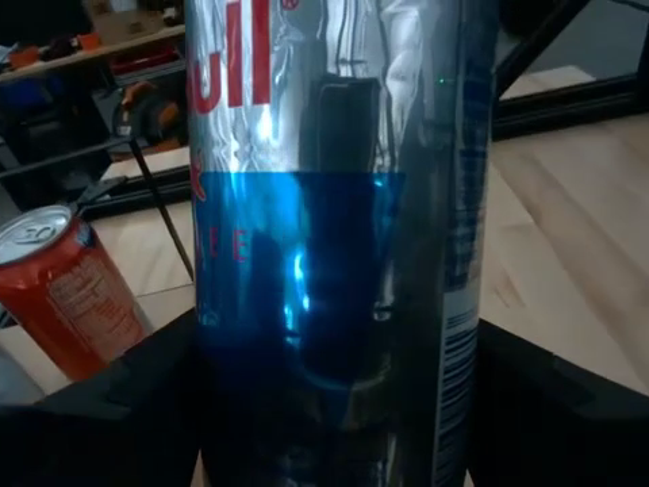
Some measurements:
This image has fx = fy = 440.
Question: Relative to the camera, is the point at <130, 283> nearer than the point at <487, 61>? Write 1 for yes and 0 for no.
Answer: 0

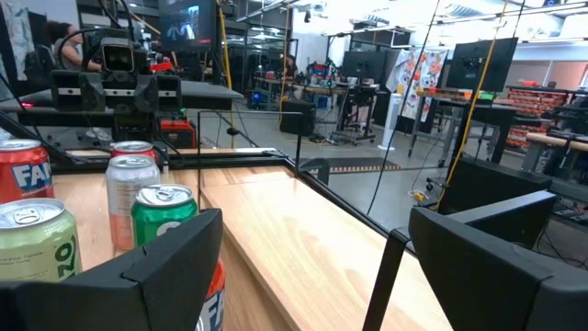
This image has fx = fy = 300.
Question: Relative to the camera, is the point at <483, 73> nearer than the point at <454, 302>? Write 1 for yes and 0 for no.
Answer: 0

